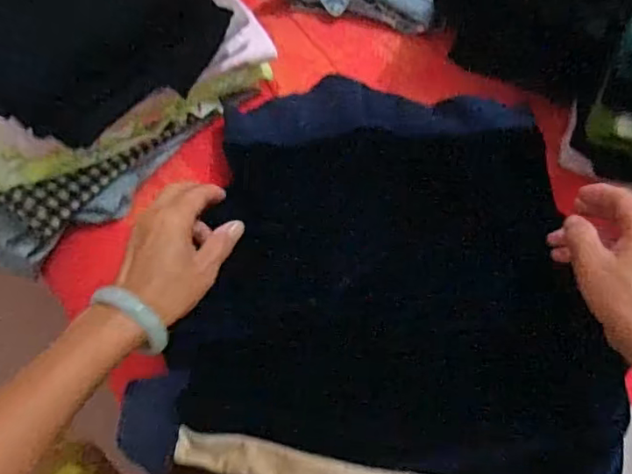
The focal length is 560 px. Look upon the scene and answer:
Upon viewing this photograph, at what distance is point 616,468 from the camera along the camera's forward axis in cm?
43.9

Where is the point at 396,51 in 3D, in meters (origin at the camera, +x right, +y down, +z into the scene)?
(0.102, -0.228, 0.678)

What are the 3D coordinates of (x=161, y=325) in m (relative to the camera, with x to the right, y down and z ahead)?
(-0.104, 0.061, 0.393)

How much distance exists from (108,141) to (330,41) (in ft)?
1.004

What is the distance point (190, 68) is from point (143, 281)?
22.2cm

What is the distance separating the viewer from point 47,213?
0.528m

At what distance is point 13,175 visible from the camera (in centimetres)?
52.0

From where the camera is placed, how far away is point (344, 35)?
707 millimetres

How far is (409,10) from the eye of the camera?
2.216 ft

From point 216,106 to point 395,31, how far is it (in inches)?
9.96

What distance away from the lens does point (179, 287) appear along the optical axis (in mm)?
408

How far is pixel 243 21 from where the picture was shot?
0.566 metres

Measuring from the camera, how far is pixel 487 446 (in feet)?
1.511

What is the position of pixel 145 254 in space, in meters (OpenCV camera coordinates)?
(-0.119, 0.013, 0.408)

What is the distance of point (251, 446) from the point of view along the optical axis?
0.412m
